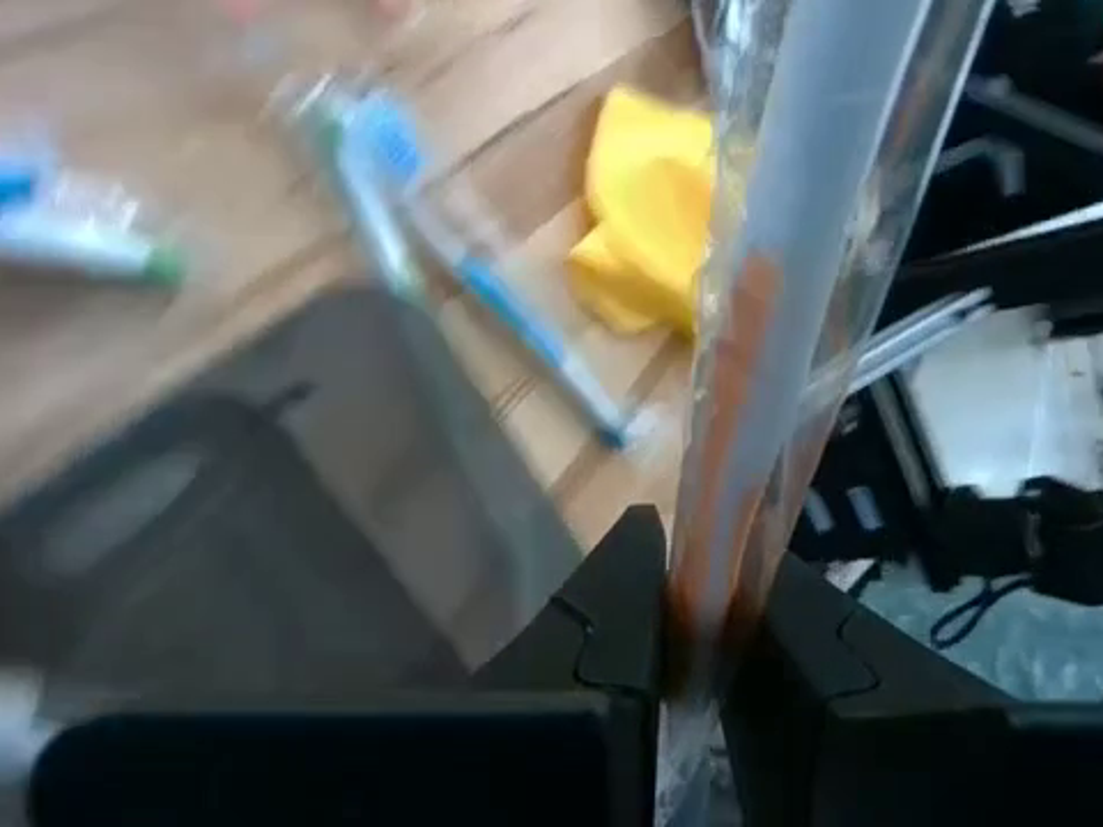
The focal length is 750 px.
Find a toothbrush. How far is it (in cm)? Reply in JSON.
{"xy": [378, 122], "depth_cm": 25.1}
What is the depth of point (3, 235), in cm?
16.9
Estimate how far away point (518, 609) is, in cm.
29.6
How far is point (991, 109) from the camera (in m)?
0.417
